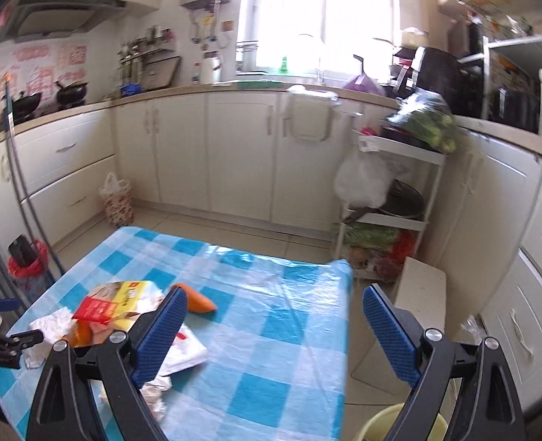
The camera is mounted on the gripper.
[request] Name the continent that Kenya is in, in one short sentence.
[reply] Kenya is in Africa.
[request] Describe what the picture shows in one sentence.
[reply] Two black and blue gripper arms reach into view in a kitchen with pale cabinets, where a table with a checked covering holds some colourful packets and crumpled white items.
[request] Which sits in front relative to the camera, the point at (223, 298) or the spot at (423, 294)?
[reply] the point at (223, 298)
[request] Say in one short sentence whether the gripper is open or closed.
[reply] The gripper is open.
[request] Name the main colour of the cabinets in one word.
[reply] White
